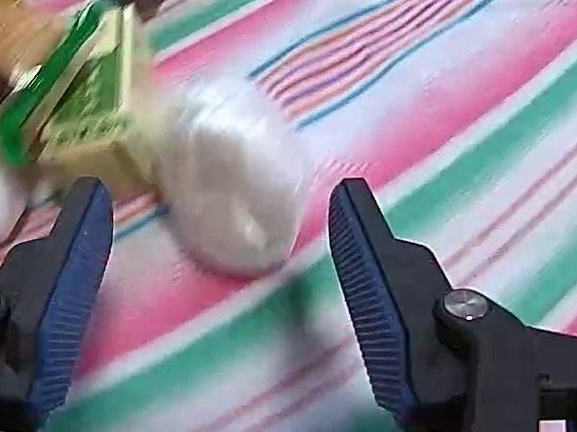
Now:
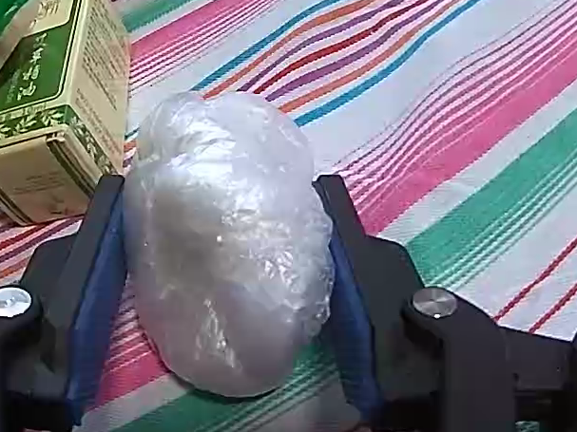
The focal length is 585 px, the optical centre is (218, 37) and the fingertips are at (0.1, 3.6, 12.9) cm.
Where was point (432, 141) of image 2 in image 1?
[395, 149]
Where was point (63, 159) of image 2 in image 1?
[122, 160]
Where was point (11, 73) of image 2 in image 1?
[75, 90]
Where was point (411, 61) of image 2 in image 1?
[381, 84]
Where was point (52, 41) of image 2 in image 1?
[107, 65]
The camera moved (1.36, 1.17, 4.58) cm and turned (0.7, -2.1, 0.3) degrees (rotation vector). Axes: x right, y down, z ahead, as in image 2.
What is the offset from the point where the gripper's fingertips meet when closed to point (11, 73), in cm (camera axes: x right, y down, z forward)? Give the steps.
In image 1: (75, 90)
Lens distortion: small
With the camera's turn undone = (75, 90) rotated by (-0.7, 2.1, -0.3) degrees = (98, 97)
Shift in x = 98 - 11 = 87 px
Pixels from centre = 98 - 218 = -120 px
Depth = (focal length * move right - pixels from centre * move ahead) / shift = (585 * 1.36 - (-120) * 4.58) / 87 = (795.6 - (-549.6)) / 87 = 1345.2 / 87 = 15.5 cm
Right of the camera ~ -5.7 cm
Down from the camera ~ 1.0 cm
From the fingertips = (right, down, depth) - fingertips = (-5.7, 1.0, 15.5) - (0.1, 3.6, 12.9) = (-5.8, -2.6, 2.6) cm
Would closing now pinch that exact spot? no
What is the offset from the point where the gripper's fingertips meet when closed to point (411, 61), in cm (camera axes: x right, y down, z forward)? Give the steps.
In image 1: (381, 84)
Lens distortion: too large to triangulate
Estimated depth ~ 15.5 cm
Right of the camera ~ 5.3 cm
Down from the camera ~ 0.7 cm
From the fingertips = (right, down, depth) - fingertips = (5.3, 0.7, 15.5) - (0.1, 3.6, 12.9) = (5.2, -2.9, 2.6) cm
Would closing now pinch that exact spot? no
